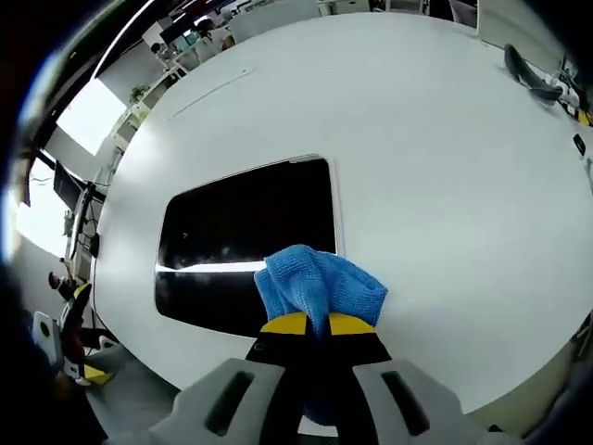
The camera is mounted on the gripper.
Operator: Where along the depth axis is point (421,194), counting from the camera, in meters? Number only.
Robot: 0.142
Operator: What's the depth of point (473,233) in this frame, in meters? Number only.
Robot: 0.118
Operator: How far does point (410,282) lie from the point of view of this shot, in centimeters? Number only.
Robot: 12.4
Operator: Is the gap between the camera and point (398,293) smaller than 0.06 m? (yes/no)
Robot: no
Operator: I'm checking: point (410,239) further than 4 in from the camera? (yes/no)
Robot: yes
